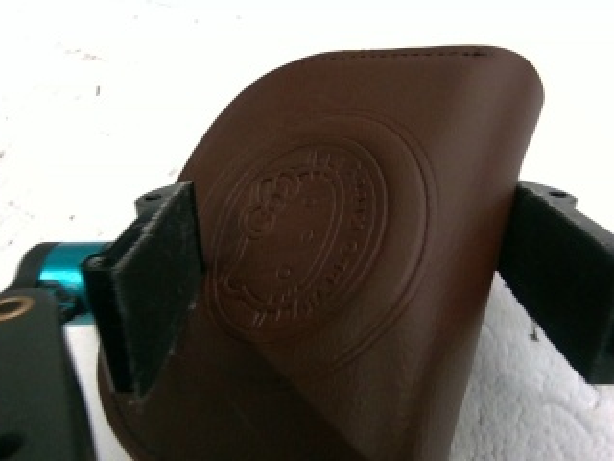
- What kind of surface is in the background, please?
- It is a white, slightly textured surface with some small dark marks.
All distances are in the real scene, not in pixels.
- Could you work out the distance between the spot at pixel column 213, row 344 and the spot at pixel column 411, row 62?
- ~3.2 in.
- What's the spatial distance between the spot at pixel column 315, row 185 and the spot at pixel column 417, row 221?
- ~1.0 in.
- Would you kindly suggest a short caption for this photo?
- Embossed brown item in a gripper
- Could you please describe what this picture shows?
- A brown, leather-like item embossed with a round Hello Kitty design is held between the black jaws of a gripper above a white surface.
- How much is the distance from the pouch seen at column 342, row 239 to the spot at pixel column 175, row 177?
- ~3.0 in.
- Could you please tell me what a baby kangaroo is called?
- A baby kangaroo is called a joey.
